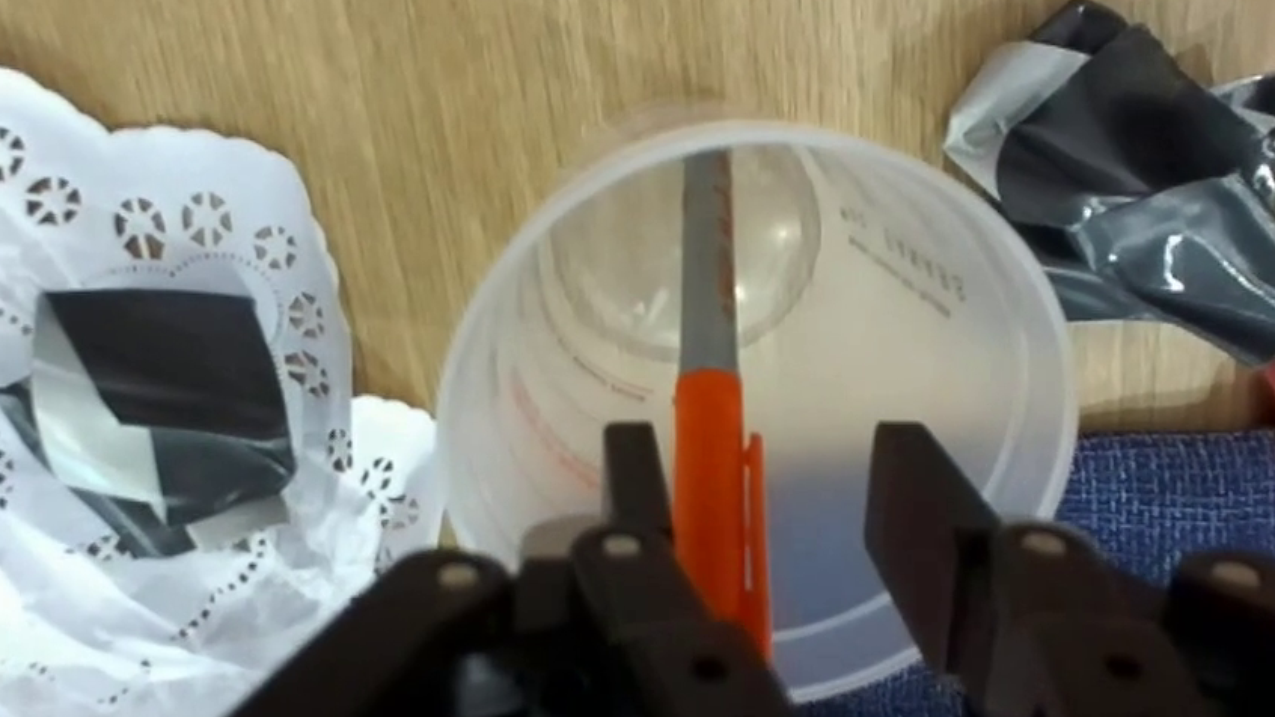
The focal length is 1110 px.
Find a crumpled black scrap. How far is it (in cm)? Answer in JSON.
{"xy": [1138, 143], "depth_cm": 22.9}
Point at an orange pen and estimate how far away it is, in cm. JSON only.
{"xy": [709, 461], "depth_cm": 17.9}
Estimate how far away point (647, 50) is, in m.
0.24
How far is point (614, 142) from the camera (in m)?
0.24
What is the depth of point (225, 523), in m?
0.24
